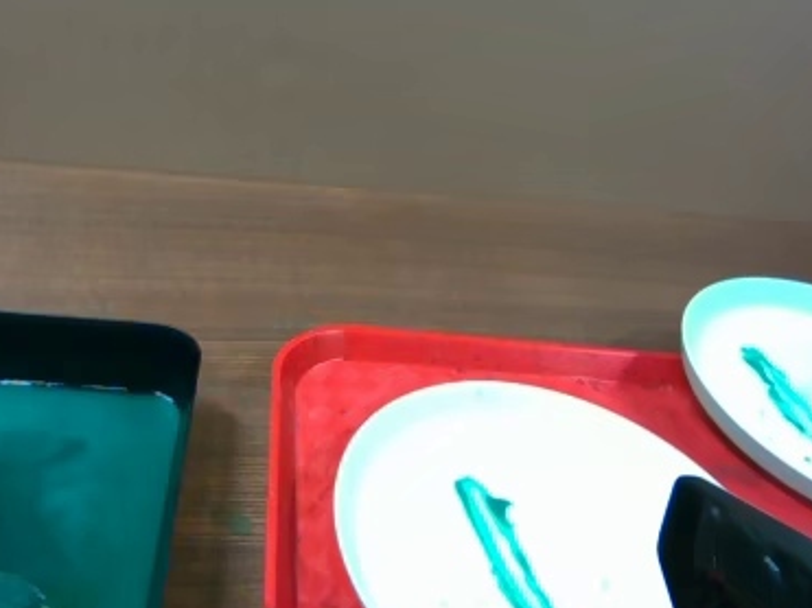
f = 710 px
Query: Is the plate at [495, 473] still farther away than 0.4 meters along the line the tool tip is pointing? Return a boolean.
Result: false
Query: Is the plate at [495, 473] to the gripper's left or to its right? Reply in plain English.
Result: Going by the photo, right.
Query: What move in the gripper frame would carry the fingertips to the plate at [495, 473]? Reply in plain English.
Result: Go 0.089 meters to the right, 0.166 meters down and 0.191 meters forward.
